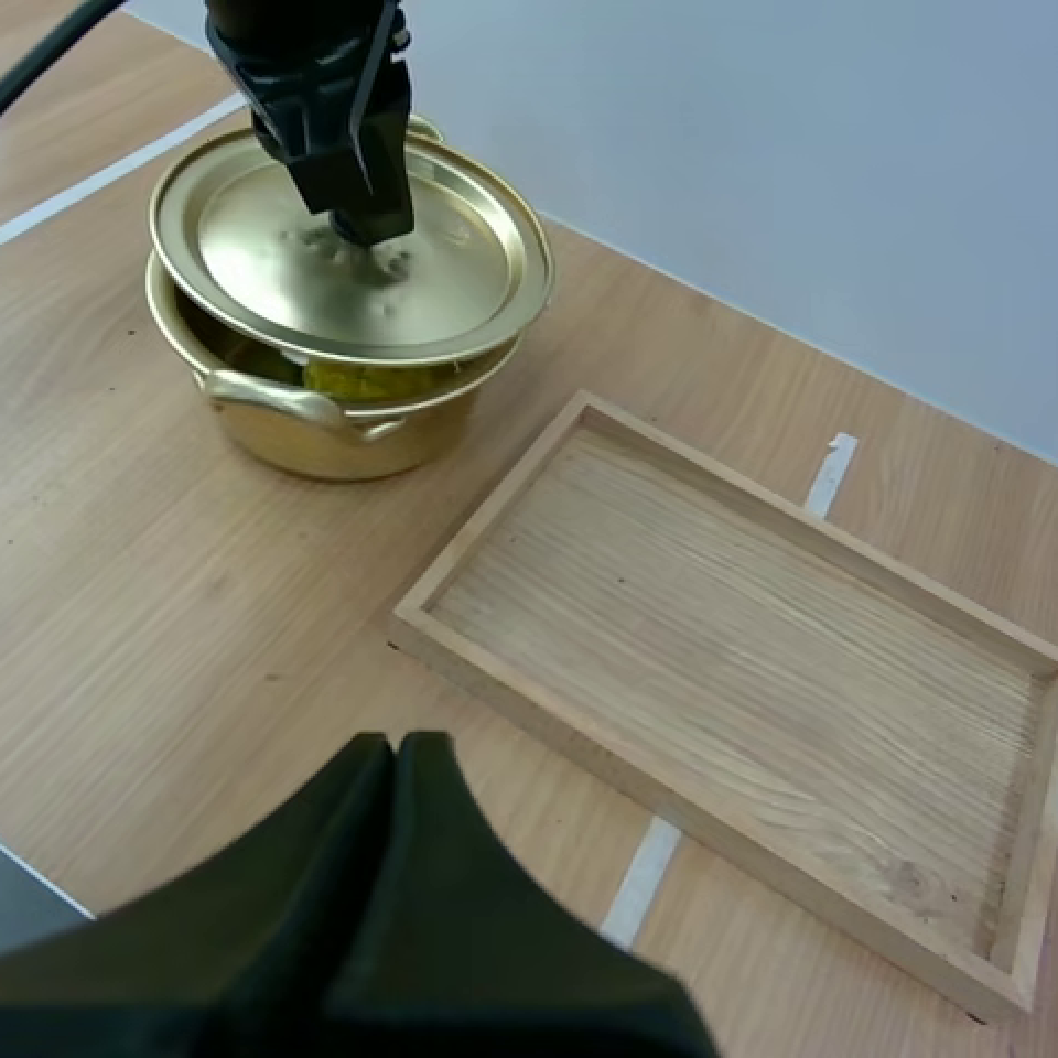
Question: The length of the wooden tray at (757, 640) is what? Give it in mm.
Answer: 263 millimetres.

